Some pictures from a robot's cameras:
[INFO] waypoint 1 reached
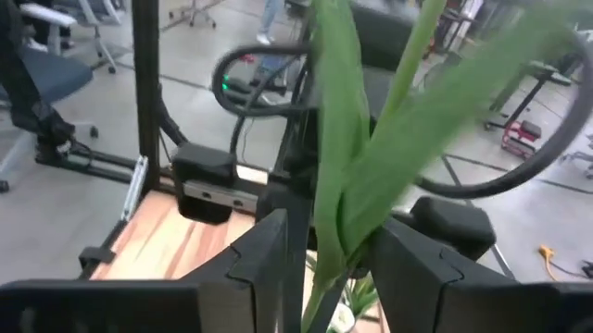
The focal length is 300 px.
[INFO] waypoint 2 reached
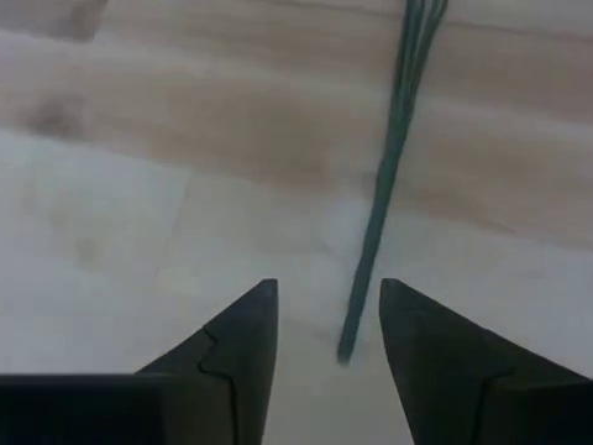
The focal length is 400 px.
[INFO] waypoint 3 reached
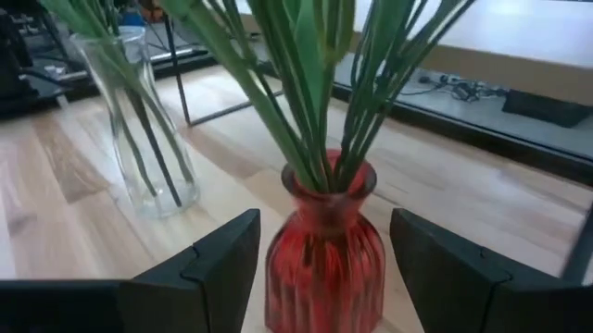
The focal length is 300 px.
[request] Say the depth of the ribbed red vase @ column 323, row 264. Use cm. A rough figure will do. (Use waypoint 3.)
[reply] The camera sees the ribbed red vase @ column 323, row 264 at a depth of 13 cm.
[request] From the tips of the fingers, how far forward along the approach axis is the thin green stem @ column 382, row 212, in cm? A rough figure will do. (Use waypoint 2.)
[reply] The axial distance from the jaws to the thin green stem @ column 382, row 212 is 3 cm.
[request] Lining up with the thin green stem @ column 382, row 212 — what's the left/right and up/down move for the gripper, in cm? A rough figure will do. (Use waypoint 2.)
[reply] The end effector points straight at the thin green stem @ column 382, row 212 after shifting 2 cm right and 1 cm up.
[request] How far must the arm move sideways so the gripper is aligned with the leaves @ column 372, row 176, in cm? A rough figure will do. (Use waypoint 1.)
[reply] Lining my fingers up with the leaves @ column 372, row 176 takes a sideways move of 1 cm right.
